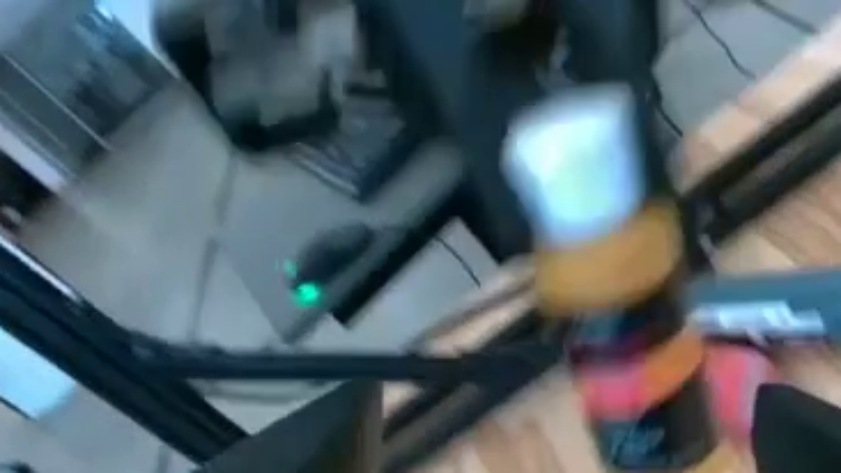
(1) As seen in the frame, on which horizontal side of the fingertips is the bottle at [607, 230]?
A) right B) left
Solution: A
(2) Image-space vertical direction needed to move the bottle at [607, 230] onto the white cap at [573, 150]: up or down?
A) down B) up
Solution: B
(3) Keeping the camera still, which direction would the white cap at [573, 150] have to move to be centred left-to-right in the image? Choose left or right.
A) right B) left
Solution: B
